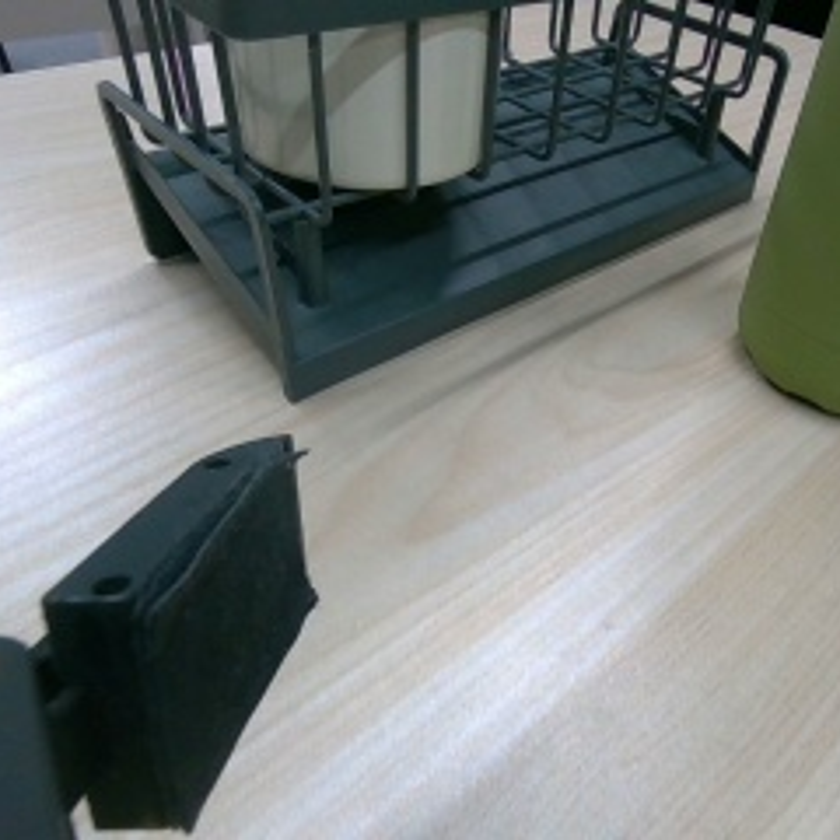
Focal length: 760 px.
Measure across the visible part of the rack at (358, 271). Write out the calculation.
Real size ≈ 24.0 cm
Edges: (131, 199), (747, 199)
Size in pixels = 747 − 131 = 616 px
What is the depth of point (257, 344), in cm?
23.0
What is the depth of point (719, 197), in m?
0.317
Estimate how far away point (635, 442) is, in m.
0.214
